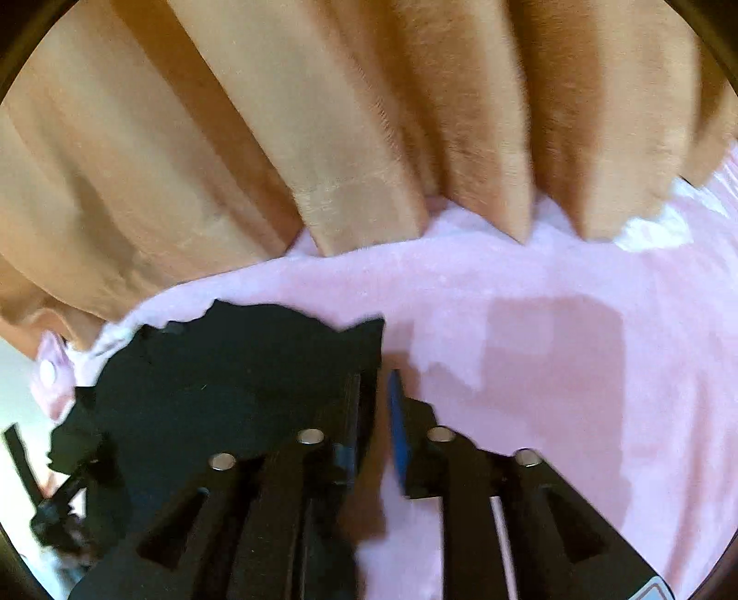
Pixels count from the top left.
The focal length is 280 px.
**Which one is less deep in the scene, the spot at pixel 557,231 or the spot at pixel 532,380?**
Should be the spot at pixel 532,380.

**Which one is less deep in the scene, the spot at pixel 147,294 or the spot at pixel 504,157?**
Should be the spot at pixel 504,157.

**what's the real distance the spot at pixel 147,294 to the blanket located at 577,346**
That's roughly 39.0 centimetres.

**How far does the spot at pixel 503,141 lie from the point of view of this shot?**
Roughly 12.4 centimetres.

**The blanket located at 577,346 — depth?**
Roughly 12.3 centimetres from the viewpoint.

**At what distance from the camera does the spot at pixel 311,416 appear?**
14.8 centimetres.

